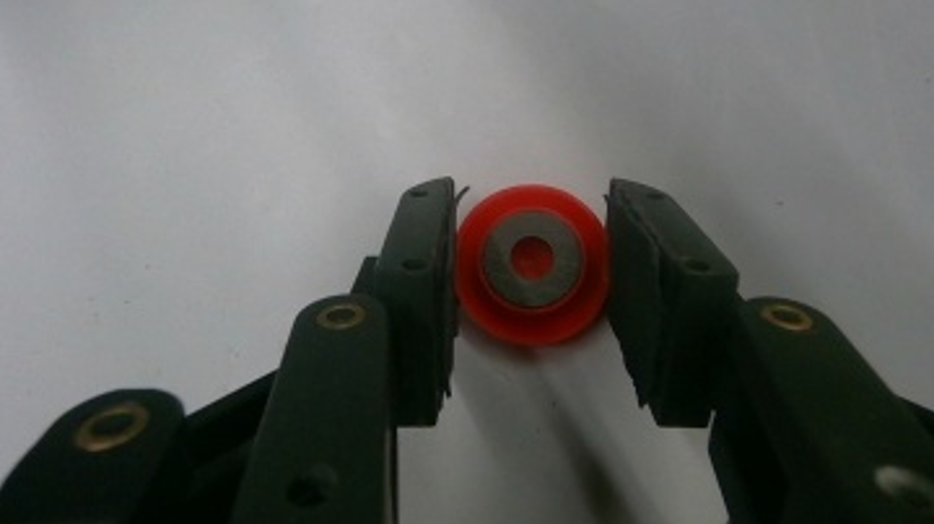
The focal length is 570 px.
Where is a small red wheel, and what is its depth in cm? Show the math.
Pixel: (530, 284)
Opposite edges: (531, 185), (531, 343)
Size in pixels = 343 - 185 = 158 px
Physical size: about 2.6 cm
Depth = focal length * physical size / size in pixels = 570 * 2.6 / 158 = 9.4 cm
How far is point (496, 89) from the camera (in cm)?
12.3
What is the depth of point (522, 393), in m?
0.10
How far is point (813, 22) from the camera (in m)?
0.13
